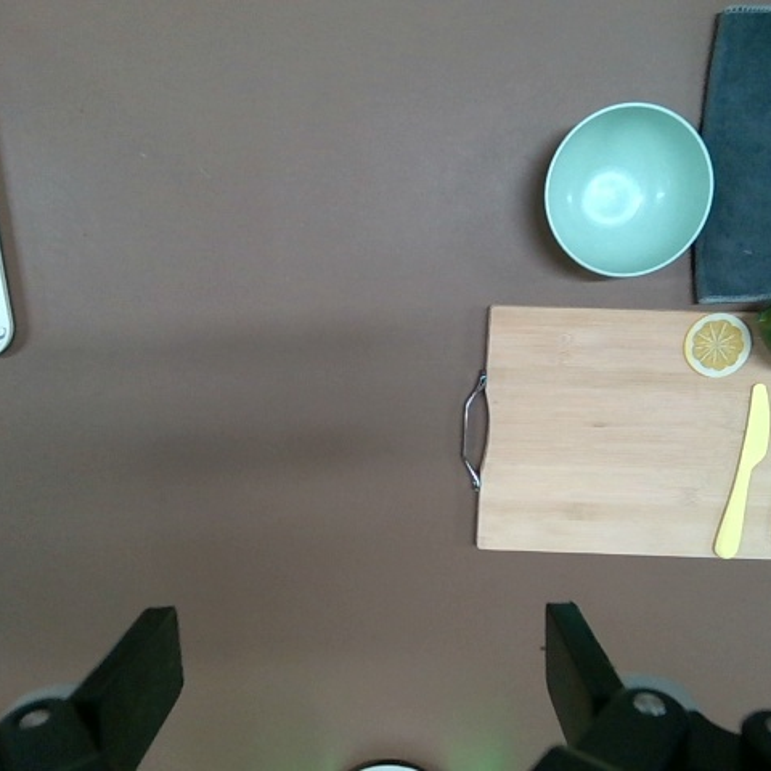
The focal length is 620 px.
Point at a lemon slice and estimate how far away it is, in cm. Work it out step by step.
Position in the image: (717, 344)
Edges: (685, 345), (750, 345)
Apparent size = 750 - 685 = 65 px
True size ≈ 5.9 cm
Depth = focal length · true size / apparent size = 620 · 5.9 / 65 = 56.3 cm
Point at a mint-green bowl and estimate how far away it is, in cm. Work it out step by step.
Position in the image: (628, 185)
Edges: (628, 103), (628, 275)
Apparent size = 275 - 103 = 172 px
True size ≈ 13.5 cm
Depth = focal length · true size / apparent size = 620 · 13.5 / 172 = 48.7 cm
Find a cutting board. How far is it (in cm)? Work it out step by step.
Position in the image: (614, 450)
Edges: (658, 554), (667, 311)
Apparent size = √((667 - 658)² + (554 - 311)²) = 243 px
True size ≈ 23.5 cm
Depth = focal length · true size / apparent size = 620 · 23.5 / 243 = 60.0 cm
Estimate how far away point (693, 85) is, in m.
0.520
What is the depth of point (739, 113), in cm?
52.0
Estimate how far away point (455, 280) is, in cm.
56.0
